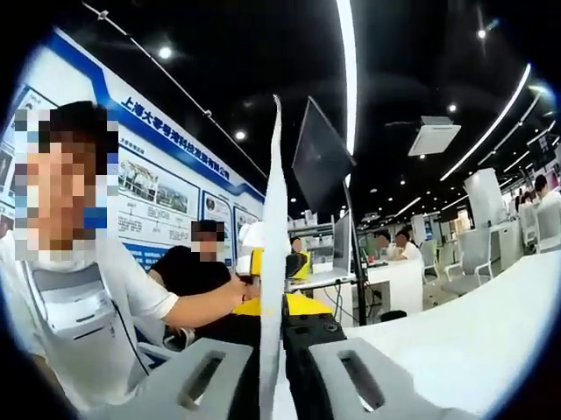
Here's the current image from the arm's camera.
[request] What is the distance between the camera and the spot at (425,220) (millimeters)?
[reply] Around 4932 mm
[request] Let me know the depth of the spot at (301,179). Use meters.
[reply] Around 1.129 m
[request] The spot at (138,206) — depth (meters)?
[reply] Around 1.248 m
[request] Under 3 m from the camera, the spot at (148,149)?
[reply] Yes
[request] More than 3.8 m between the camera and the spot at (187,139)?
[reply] No
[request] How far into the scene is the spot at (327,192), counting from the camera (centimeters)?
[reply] Around 85.5 cm
